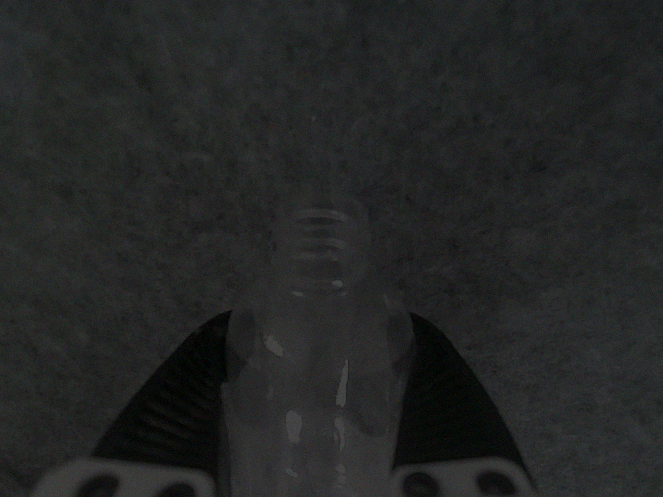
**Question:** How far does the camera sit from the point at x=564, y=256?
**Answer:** around 123 mm

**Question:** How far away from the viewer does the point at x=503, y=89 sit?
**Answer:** around 107 mm

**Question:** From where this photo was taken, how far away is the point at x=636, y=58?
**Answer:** around 103 mm

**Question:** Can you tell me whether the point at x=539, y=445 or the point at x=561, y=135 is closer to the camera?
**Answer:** the point at x=561, y=135

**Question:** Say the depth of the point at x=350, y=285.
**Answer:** around 119 mm

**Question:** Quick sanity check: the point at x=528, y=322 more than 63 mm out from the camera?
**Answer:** yep

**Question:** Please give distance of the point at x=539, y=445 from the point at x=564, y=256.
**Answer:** around 67 mm

